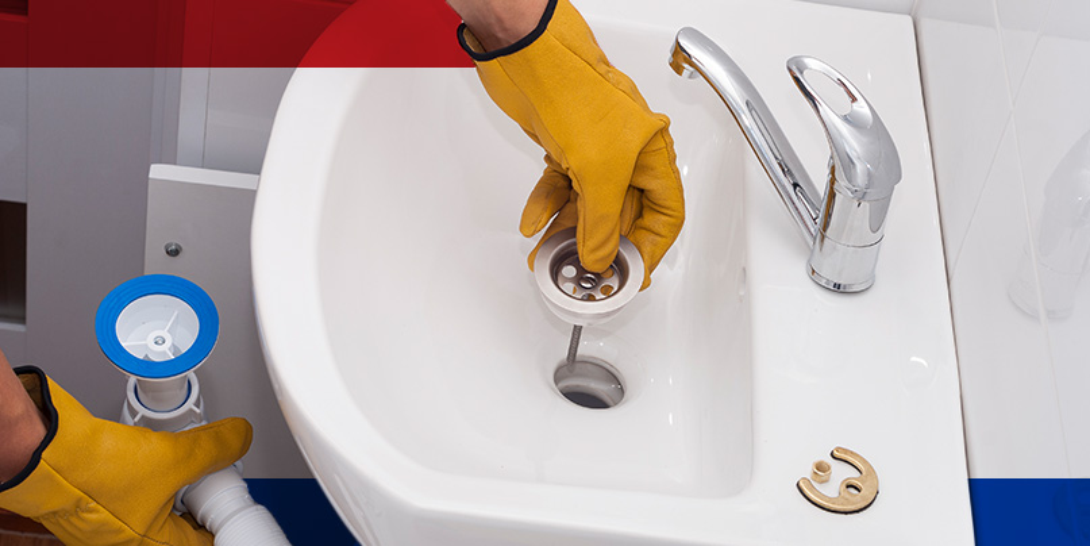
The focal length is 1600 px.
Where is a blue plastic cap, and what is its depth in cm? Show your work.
Location: (151, 289)
Endpoints: (95, 327), (219, 323)
Apparent size = √((219 − 95)² + (327 − 323)²) = 124 px
Real size ≈ 8.5 cm
Distance from the camera = focal length × real size / apparent size = 1600 × 8.5 / 124 = 109.7 cm
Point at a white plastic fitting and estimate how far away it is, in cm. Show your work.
Location: (164, 403)
Endpoints: (122, 407), (203, 403)
Apparent size = √((203 − 122)² + (407 − 403)²) = 81 px
Real size ≈ 5.8 cm
Distance from the camera = focal length × real size / apparent size = 1600 × 5.8 / 81 = 114.6 cm
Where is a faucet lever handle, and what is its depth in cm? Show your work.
Location: (851, 135)
Endpoints: (805, 56), (886, 197)
Apparent size = √((886 − 805)² + (197 − 56)²) = 163 px
Real size ≈ 9.7 cm
Distance from the camera = focal length × real size / apparent size = 1600 × 9.7 / 163 = 95.2 cm
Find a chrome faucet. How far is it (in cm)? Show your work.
Location: (848, 162)
Endpoints: (686, 27), (878, 246)
Apparent size = √((878 − 686)² + (246 − 27)²) = 291 px
Real size ≈ 18.0 cm
Distance from the camera = focal length × real size / apparent size = 1600 × 18.0 / 291 = 99.0 cm
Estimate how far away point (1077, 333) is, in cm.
84.3
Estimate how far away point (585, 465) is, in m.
1.015
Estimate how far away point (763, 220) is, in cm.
105.8
